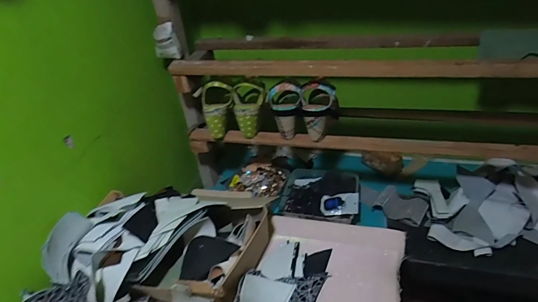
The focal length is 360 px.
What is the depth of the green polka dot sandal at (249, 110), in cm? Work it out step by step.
Edges: (250, 82), (246, 138)
True size ≈ 14.2 cm
Apparent size = √((250 - 246)² + (138 - 82)²) = 56 px
Distance from the camera = focal length · true size / apparent size = 360 · 14.2 / 56 = 91.3 cm
